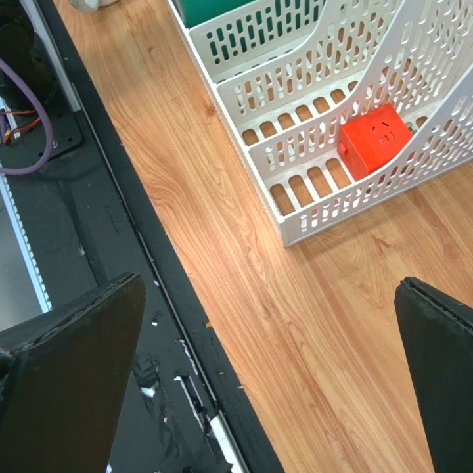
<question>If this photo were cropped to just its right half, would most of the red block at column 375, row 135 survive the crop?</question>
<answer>Yes.</answer>
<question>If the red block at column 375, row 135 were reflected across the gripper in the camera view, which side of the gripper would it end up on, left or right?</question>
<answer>Left.</answer>
